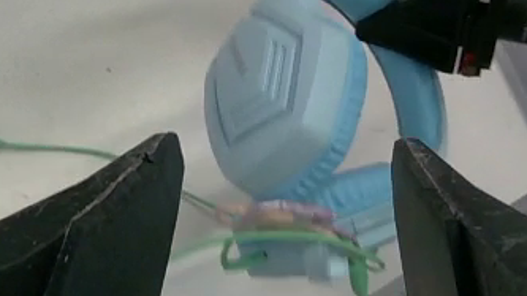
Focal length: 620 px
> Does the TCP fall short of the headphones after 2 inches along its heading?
yes
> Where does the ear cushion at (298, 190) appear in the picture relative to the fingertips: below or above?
below
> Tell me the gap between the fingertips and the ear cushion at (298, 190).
7.4 inches
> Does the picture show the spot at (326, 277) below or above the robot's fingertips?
below
